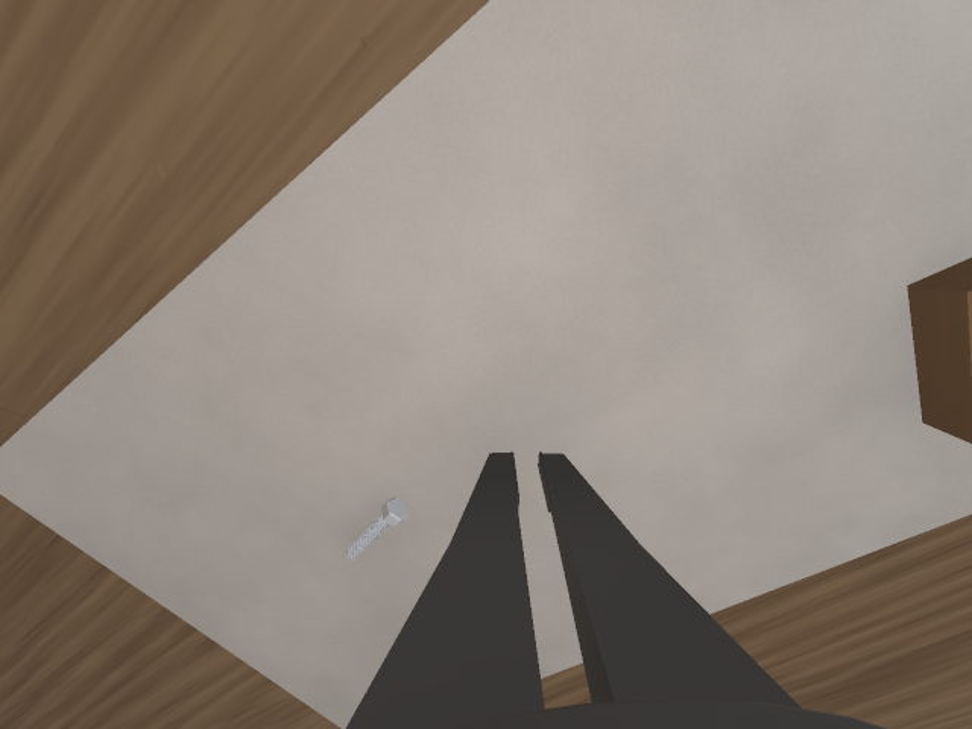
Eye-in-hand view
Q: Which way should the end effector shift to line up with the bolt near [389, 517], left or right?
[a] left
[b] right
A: [a] left
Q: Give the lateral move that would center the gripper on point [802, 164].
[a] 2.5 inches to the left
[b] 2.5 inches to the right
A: [b] 2.5 inches to the right
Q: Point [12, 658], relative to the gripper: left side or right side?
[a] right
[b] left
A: [b] left
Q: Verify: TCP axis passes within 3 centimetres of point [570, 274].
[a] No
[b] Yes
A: [a] No
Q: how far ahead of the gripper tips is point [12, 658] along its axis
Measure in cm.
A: 1.0 centimetres
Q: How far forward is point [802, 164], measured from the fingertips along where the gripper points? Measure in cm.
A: 0.6 centimetres
